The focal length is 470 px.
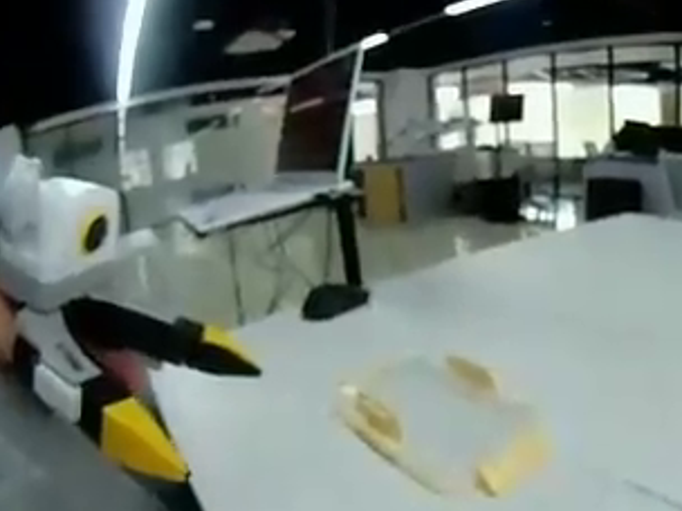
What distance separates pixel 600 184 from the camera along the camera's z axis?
12.787 feet

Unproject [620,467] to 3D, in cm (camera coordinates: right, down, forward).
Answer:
(18.4, 14.3, 25.5)

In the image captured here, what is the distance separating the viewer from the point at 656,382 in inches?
13.54

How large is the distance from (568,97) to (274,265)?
16.521 feet

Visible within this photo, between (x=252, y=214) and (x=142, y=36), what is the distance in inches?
196.35

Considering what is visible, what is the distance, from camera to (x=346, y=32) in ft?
17.942

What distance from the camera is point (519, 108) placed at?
484.4 centimetres

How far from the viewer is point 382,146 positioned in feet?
18.907

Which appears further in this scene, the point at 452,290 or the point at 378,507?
the point at 452,290

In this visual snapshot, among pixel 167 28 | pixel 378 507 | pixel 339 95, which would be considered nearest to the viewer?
pixel 378 507

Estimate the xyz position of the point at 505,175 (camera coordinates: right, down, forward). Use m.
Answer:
(1.804, -0.934, 5.072)

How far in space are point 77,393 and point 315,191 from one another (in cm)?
61.0

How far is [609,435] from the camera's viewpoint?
0.290 metres

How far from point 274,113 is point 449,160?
7.037 ft

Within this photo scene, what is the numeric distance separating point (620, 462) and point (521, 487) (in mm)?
75

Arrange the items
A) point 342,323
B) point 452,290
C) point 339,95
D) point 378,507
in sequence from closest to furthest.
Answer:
point 378,507 → point 342,323 → point 452,290 → point 339,95

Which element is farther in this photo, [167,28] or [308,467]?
[167,28]

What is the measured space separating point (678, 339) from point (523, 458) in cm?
27.4

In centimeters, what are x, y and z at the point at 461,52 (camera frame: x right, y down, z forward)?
(132.8, -259.5, 547.0)

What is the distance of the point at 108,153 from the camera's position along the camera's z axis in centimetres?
515.5

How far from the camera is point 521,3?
16.267 ft

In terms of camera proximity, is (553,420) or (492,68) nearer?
(553,420)

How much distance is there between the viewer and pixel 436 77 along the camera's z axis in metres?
5.679
